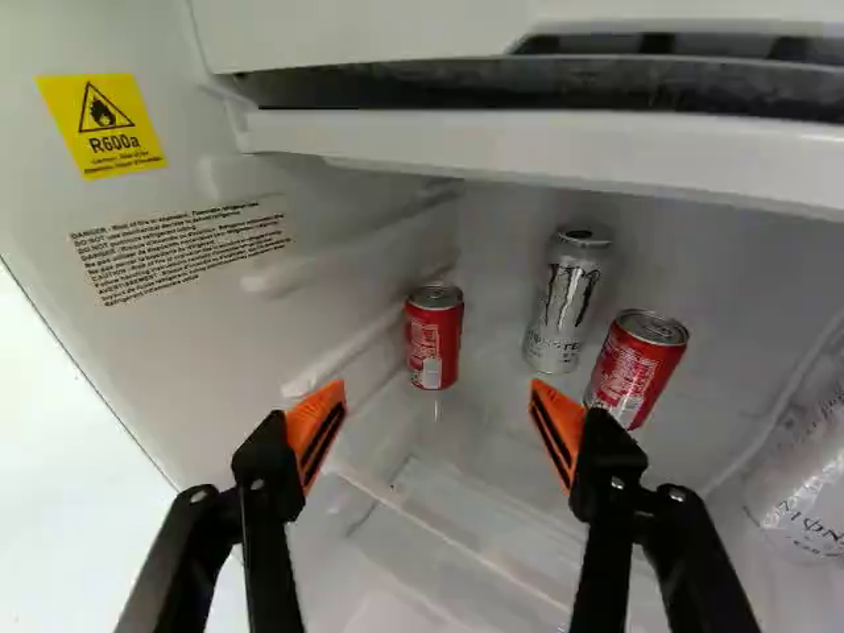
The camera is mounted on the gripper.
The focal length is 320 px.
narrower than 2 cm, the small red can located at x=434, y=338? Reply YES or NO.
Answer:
NO.
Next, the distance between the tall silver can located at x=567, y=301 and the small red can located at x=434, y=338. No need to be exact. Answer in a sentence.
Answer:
A straight line from the tall silver can located at x=567, y=301 to the small red can located at x=434, y=338 would be 13 cm long.
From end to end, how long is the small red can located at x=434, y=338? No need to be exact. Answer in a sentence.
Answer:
In the real world, the longest dimension of the small red can located at x=434, y=338 is about 11 cm.
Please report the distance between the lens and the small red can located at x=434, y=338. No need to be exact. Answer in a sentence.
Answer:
The small red can located at x=434, y=338 appears at a camera distance of 29 cm.
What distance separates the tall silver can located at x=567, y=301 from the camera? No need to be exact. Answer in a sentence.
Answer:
The depth of the tall silver can located at x=567, y=301 is 30 cm.
